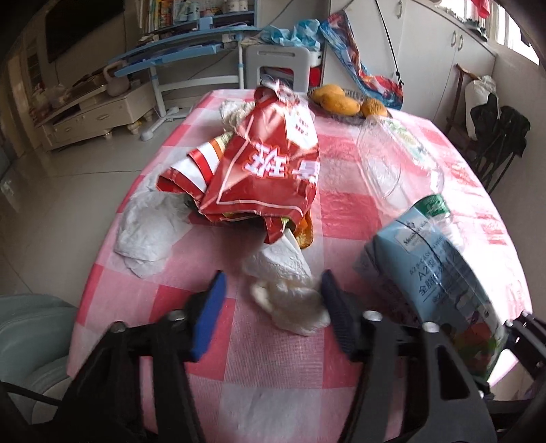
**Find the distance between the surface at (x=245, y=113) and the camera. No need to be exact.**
22 centimeters

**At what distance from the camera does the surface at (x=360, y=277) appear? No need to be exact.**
14 centimeters

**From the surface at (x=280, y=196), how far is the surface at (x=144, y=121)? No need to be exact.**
161 centimeters

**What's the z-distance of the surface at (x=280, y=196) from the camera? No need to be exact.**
13 centimeters

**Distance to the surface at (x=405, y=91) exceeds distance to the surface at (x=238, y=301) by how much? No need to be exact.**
74 centimeters

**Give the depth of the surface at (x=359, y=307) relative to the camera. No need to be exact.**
8 centimeters

